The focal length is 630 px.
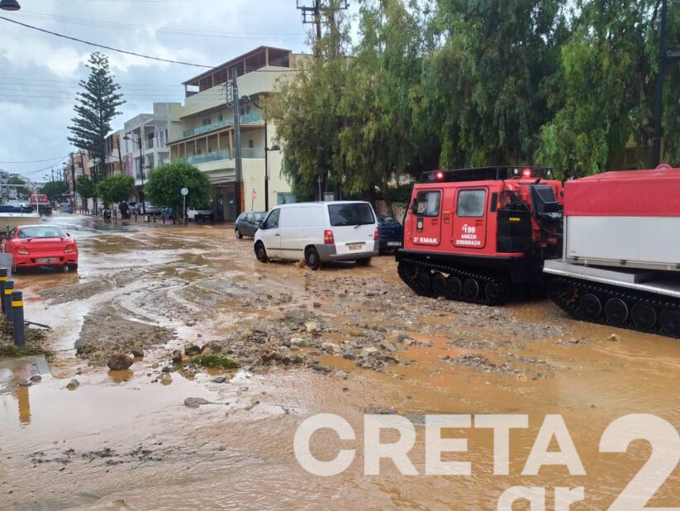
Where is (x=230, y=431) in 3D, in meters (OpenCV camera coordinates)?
(-1.00, 1.61, 5.81)

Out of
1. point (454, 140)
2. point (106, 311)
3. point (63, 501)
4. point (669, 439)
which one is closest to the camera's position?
point (63, 501)

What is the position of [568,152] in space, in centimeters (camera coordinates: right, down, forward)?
(548, -247, 1516)

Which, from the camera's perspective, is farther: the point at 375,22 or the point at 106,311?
the point at 375,22

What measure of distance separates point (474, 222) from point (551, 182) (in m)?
1.69

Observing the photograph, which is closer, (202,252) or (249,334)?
(249,334)

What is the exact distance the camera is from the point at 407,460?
5.03 meters

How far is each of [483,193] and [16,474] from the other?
911cm

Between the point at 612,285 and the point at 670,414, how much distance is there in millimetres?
4067

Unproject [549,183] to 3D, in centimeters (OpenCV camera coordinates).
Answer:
(402, -139, 1210)

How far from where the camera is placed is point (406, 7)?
22.0 m

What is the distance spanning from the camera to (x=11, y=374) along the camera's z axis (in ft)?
25.3

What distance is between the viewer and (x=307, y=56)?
27997mm

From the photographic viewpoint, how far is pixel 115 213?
64.5 m

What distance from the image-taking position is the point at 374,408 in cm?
625

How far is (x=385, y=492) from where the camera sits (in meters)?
4.54

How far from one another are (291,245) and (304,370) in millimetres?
11215

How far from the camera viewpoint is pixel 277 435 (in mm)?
5679

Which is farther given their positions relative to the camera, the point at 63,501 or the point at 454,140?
the point at 454,140

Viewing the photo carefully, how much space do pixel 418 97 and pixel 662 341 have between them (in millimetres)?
12785

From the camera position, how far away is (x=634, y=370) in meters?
7.56

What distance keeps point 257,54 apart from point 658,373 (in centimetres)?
5140

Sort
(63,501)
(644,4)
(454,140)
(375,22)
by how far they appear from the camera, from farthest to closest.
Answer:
(375,22)
(454,140)
(644,4)
(63,501)
